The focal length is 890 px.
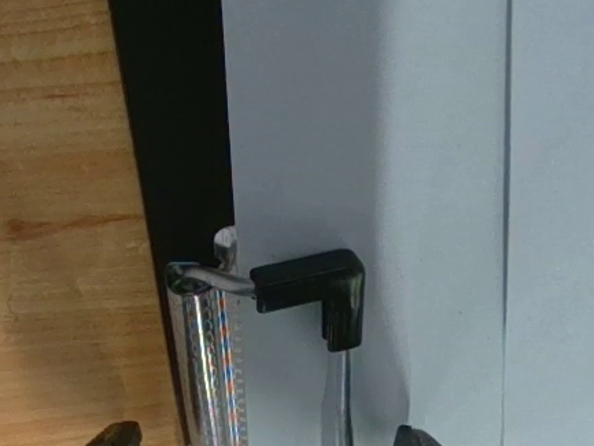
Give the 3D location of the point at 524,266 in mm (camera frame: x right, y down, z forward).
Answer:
(34, 7, 134)

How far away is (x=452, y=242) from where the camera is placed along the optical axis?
5.13 inches

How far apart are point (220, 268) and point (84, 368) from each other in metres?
0.03

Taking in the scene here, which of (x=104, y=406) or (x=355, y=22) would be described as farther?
(x=104, y=406)

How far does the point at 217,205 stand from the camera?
0.12 meters

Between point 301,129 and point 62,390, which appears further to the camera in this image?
point 62,390

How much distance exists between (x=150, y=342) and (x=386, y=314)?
1.48 inches

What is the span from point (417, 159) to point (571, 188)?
22 mm

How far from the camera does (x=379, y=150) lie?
0.12m

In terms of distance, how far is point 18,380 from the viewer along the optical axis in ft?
0.47

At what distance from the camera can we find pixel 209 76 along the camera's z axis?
0.11 metres

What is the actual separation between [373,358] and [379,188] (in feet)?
0.11

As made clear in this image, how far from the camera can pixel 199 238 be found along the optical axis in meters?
0.13

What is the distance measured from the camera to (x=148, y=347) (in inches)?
5.57

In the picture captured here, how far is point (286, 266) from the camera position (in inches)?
5.08

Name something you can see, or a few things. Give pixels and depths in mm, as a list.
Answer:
- shiny silver metal clip [225,434]: 145 mm
- flat black clipboard [163,43]: 110 mm

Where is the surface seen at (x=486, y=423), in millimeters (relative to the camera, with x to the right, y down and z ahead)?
(33, 35, 154)

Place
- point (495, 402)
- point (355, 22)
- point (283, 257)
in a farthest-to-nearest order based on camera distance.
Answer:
point (495, 402) > point (283, 257) > point (355, 22)
